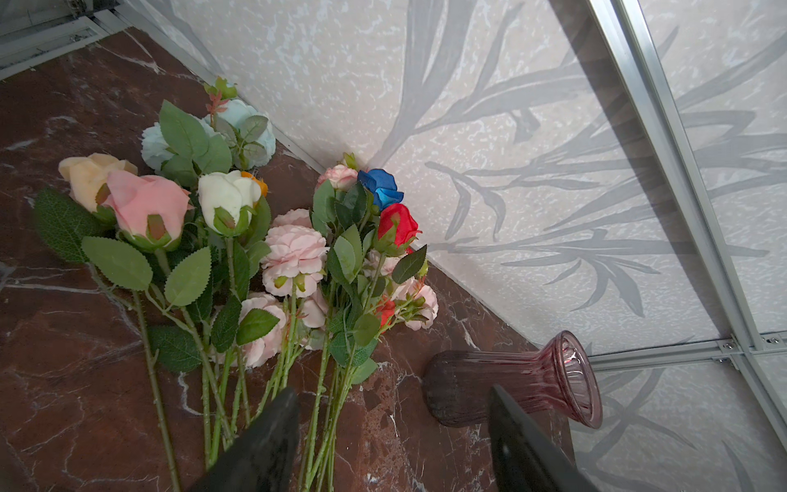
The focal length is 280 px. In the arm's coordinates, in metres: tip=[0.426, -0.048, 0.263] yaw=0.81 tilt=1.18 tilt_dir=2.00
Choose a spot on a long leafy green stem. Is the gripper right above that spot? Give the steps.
Long leafy green stem: pixel (137, 304)
Where the gripper would land: (207, 424)
Offset right in the image ≈ -0.081 m
Offset up in the image ≈ 0.082 m
Image right, in the arm's axes = (cos(yaw), sin(yaw)) = (cos(0.81), sin(0.81)) = (0.689, 0.724)
Image up, in the arm's axes = (-sin(yaw), cos(yaw)) = (-0.724, 0.689)
Move = offset right * image right + offset up * image up = -0.081 * (0.689, 0.724) + 0.082 * (-0.724, 0.689) = (-0.115, -0.002) m
New position = tip + move = (0.426, -0.048) + (-0.115, -0.002) = (0.311, -0.050) m
Length of the move = sqrt((-0.115)^2 + (-0.002)^2) = 0.115 m
Lined up (within 0.02 m)? 0.115 >= 0.02, so no
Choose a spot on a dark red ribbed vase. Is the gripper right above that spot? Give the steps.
Dark red ribbed vase: pixel (547, 378)
Where the gripper would land: (207, 424)
Offset right in the image ≈ 0.287 m
Offset up in the image ≈ 0.038 m
Image right, in the arm's axes = (cos(yaw), sin(yaw)) = (cos(0.81), sin(0.81)) = (0.689, 0.724)
Image up, in the arm's axes = (-sin(yaw), cos(yaw)) = (-0.724, 0.689)
Move = offset right * image right + offset up * image up = 0.287 * (0.689, 0.724) + 0.038 * (-0.724, 0.689) = (0.170, 0.234) m
New position = tip + move = (0.426, -0.048) + (0.170, 0.234) = (0.596, 0.186) m
Length of the move = sqrt(0.170^2 + 0.234^2) = 0.289 m
Lined up (within 0.02 m)? 0.289 >= 0.02, so no
